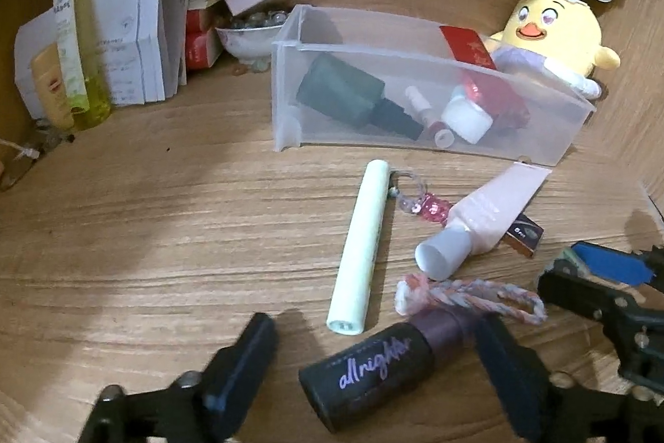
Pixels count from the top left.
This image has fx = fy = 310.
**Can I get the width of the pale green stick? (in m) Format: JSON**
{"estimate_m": 0.016}

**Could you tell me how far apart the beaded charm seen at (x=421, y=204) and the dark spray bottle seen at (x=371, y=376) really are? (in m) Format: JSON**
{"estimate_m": 0.115}

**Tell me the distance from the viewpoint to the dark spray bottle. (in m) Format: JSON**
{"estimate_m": 0.092}

